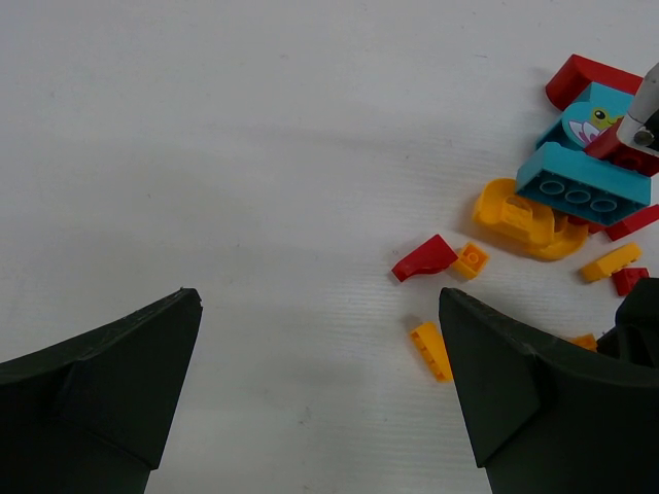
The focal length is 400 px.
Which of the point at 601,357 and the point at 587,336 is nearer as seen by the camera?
the point at 601,357

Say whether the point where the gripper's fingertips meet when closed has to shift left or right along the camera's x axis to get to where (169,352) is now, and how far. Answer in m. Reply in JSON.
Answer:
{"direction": "left", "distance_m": 0.045}

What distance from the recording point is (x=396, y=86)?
0.944 ft

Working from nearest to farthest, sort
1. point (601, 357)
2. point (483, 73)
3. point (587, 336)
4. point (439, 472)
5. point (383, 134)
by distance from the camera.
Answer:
point (601, 357)
point (439, 472)
point (587, 336)
point (383, 134)
point (483, 73)

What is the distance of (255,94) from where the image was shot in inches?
10.77

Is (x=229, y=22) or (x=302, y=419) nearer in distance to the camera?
(x=302, y=419)

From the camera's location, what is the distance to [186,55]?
279mm

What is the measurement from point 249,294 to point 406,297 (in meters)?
0.090

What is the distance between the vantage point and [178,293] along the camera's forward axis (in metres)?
0.137

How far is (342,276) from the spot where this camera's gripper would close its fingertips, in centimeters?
8.8

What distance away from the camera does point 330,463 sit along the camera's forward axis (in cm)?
20.3

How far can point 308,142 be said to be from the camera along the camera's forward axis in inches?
10.43

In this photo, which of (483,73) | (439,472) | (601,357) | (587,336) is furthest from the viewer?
(483,73)

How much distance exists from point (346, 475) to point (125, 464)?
13.3 centimetres

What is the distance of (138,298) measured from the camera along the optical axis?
8.69 inches

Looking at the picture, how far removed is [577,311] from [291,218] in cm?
18.3

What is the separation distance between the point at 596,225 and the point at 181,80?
0.288 m

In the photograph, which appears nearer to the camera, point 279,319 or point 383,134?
point 279,319

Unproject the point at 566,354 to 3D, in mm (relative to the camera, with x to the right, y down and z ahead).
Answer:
(48, 21, 83)

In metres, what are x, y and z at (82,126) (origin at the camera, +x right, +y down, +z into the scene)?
(-0.158, -0.080, 0.252)

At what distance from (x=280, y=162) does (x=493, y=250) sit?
146mm

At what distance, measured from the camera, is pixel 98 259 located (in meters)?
0.226

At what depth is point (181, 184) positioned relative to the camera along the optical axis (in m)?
0.246

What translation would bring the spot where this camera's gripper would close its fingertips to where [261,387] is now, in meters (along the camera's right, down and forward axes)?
(-0.032, 0.055, 0.063)

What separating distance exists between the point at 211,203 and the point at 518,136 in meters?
0.216

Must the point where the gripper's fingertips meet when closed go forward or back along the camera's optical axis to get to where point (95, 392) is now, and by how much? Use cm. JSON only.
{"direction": "back", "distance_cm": 6.3}

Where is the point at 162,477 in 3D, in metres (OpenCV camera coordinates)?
(-0.083, 0.109, 0.194)
